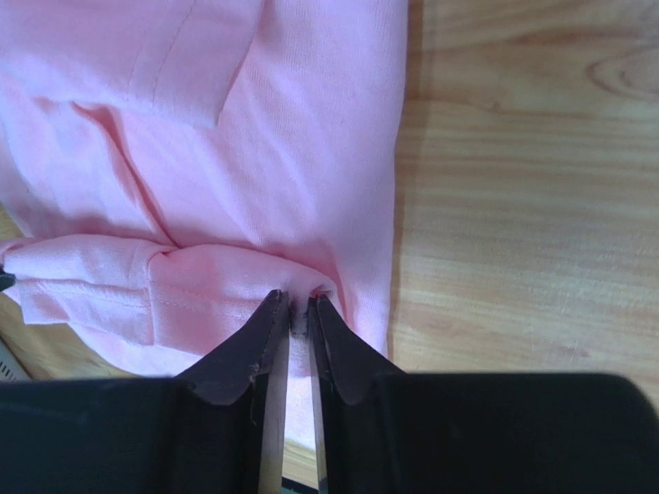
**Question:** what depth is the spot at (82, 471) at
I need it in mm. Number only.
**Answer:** 29

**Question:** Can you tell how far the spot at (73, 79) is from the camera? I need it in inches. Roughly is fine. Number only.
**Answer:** 4

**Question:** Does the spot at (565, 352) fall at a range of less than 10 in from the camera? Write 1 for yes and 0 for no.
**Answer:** 1

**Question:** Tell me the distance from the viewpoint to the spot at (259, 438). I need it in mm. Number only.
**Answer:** 73

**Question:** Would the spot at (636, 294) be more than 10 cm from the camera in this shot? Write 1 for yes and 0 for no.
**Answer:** 1

